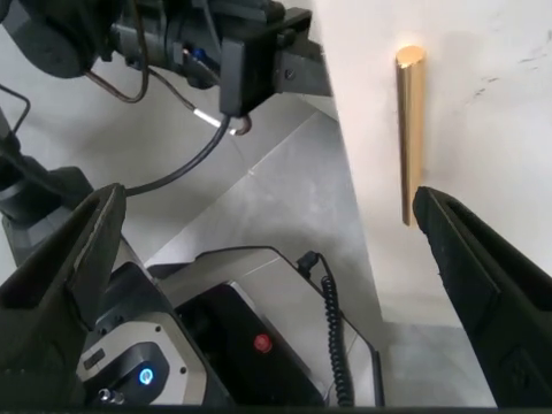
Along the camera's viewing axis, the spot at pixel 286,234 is 926 mm out.
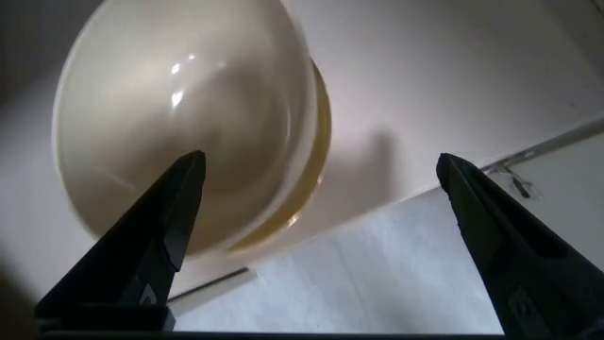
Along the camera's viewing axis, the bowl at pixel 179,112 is 188 mm out.
